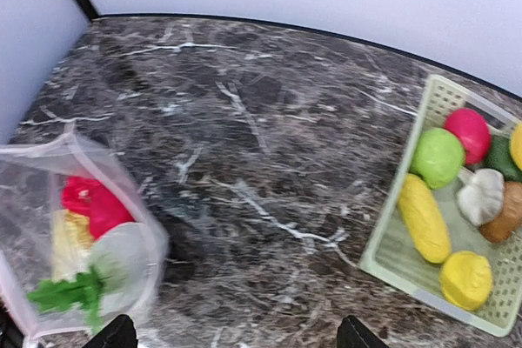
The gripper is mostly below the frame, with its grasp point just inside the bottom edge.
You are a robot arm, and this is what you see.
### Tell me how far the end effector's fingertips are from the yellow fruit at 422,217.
0.311 m.

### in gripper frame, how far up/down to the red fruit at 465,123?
Up: 0.023 m.

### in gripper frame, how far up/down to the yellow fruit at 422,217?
Down: 0.083 m.

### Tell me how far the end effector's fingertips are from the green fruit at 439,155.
0.338 m.

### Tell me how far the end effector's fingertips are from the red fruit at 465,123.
0.407 m.

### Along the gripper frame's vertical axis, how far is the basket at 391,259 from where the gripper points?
Down: 0.145 m.

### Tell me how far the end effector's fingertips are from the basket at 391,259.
0.315 m.

